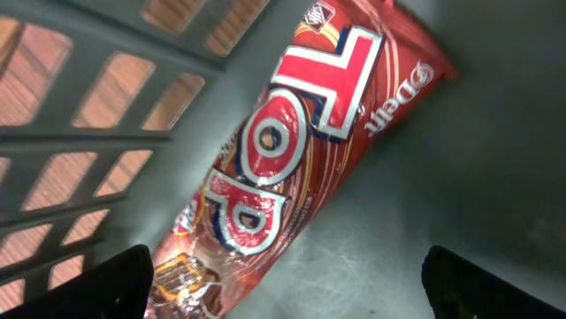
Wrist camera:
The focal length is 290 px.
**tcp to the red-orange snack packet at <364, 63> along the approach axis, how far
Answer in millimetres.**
18 mm.

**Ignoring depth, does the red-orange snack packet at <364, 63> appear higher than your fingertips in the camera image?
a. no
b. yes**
b

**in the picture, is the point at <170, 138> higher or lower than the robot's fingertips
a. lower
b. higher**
b

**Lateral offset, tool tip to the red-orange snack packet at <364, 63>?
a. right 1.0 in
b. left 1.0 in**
a

